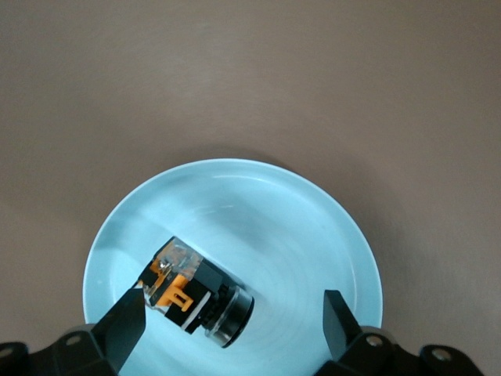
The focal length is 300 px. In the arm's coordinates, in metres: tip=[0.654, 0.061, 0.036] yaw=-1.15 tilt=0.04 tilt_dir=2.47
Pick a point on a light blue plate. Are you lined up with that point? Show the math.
Light blue plate: pixel (256, 218)
Going straight down, the gripper lands at: (237, 289)
Offset right in the picture ≈ 0.013 m
Offset up in the picture ≈ 0.040 m
Picture right, in the arm's axes = (cos(yaw), sin(yaw)) = (cos(-1.15), sin(-1.15)) = (0.408, -0.913)
Picture up, in the arm's axes = (-sin(yaw), cos(yaw)) = (0.913, 0.408)
Move = offset right × picture right + offset up × picture up = 0.013 × (0.408, -0.913) + 0.040 × (0.913, 0.408) = (0.042, 0.004) m
New position = tip + move = (0.654, 0.061) + (0.042, 0.004) = (0.696, 0.065) m
Length of the move = √(0.042² + 0.004²) = 0.042 m
Lined up (within 0.02 m)? 0.042 ≥ 0.02, so no
